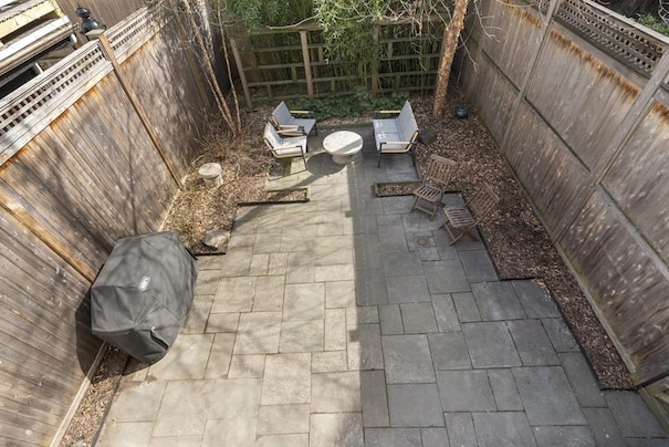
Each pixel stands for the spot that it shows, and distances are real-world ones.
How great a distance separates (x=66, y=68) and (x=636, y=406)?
8144 millimetres

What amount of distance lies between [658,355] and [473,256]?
94.2 inches

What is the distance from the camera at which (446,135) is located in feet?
25.1

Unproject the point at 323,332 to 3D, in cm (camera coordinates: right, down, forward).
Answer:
(-15, 155, 457)

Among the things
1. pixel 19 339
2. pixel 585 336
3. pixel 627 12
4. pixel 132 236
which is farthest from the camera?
pixel 627 12

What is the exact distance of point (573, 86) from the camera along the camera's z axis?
15.7 ft

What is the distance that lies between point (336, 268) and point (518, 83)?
5.00 meters

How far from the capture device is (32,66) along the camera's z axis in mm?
6948

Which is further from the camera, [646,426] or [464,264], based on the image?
[464,264]

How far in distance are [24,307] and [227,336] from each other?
2.23 metres

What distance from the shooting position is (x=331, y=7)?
683 cm

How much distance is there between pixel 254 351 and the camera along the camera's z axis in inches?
175

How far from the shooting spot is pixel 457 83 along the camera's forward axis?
918 centimetres

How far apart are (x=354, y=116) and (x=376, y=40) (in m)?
1.85

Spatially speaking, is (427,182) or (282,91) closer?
(427,182)

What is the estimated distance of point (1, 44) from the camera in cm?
567

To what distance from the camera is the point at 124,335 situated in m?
3.87

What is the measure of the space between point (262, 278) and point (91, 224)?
245cm

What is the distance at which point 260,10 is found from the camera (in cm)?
746

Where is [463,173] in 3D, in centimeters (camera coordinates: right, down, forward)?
(272, -105, 672)

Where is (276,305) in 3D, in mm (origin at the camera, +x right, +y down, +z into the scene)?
(-872, 1259, 4918)

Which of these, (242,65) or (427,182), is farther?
(242,65)

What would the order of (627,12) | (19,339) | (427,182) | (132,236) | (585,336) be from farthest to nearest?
1. (627,12)
2. (427,182)
3. (132,236)
4. (585,336)
5. (19,339)
